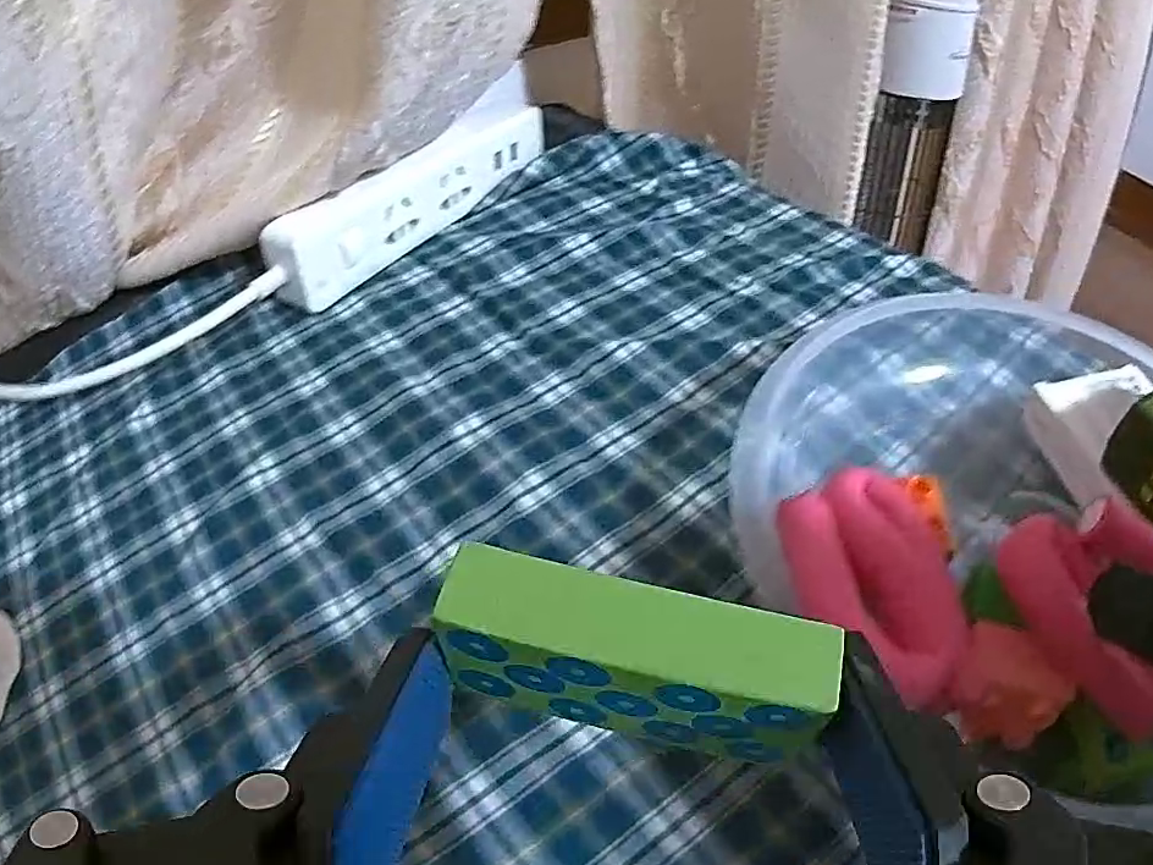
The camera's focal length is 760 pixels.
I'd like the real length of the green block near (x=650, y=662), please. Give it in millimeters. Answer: 60 millimeters
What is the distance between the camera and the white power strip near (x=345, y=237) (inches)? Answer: 13.4 inches
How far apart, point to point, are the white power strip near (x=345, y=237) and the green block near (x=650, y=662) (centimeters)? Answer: 30.6 centimeters
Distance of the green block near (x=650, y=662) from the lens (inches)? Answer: 4.0 inches
